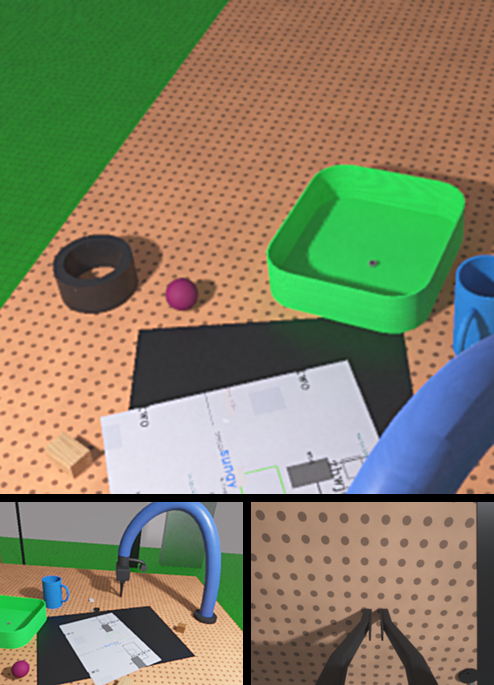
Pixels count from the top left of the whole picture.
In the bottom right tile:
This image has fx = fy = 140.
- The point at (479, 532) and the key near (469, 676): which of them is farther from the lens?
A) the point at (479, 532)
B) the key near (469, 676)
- B) the key near (469, 676)
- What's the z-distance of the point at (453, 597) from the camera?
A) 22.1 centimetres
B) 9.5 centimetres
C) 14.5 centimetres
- C) 14.5 centimetres
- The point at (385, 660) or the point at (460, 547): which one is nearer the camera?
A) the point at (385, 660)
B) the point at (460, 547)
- B) the point at (460, 547)
